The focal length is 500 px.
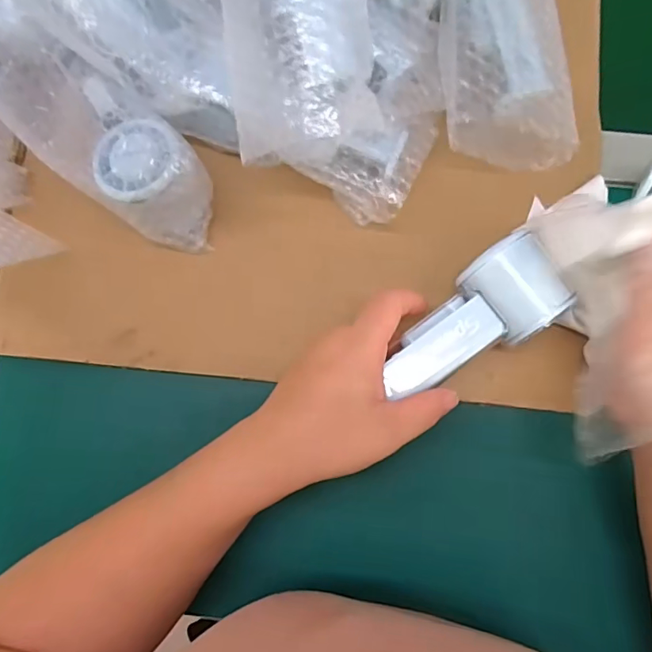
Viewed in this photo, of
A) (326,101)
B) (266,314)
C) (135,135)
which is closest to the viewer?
(326,101)

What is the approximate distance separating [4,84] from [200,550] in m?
0.328

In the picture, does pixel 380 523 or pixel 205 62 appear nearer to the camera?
pixel 205 62

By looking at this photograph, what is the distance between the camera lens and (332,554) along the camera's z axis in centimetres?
36.4

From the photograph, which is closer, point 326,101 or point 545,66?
point 326,101

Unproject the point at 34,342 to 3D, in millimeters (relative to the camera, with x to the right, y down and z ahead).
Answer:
(-211, 14, 374)

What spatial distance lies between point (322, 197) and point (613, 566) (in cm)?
33.5

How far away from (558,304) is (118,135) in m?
0.296

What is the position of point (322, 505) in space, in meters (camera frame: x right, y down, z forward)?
(-0.001, 0.137, 0.368)

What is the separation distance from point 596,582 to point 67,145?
46.1cm

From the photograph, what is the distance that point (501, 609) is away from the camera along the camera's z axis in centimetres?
34.6

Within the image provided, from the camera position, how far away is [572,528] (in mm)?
343

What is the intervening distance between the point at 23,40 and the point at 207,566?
0.369m

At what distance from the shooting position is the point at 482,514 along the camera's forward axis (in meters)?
0.371

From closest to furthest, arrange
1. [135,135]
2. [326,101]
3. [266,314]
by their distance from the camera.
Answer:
[326,101], [135,135], [266,314]

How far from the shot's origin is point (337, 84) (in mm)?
290

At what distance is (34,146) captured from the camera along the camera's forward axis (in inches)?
13.37

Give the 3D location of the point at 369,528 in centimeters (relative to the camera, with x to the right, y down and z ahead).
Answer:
(3.5, 15.8, 37.4)

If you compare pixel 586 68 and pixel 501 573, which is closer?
pixel 501 573

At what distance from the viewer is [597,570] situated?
328 mm

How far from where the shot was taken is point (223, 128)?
35.5 centimetres

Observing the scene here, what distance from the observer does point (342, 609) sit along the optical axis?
246 mm

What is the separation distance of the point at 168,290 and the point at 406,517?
9.84 inches
